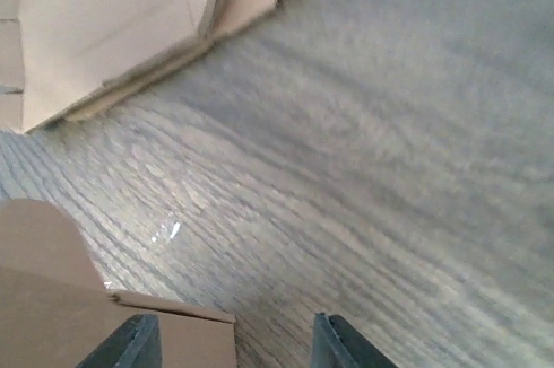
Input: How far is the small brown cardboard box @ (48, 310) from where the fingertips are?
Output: 7.4 cm
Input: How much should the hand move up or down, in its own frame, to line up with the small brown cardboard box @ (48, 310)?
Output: down by 2.5 cm
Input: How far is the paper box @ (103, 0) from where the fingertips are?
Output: 38.1 cm
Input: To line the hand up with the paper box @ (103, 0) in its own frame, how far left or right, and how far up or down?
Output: left by 12.0 cm, up by 5.2 cm
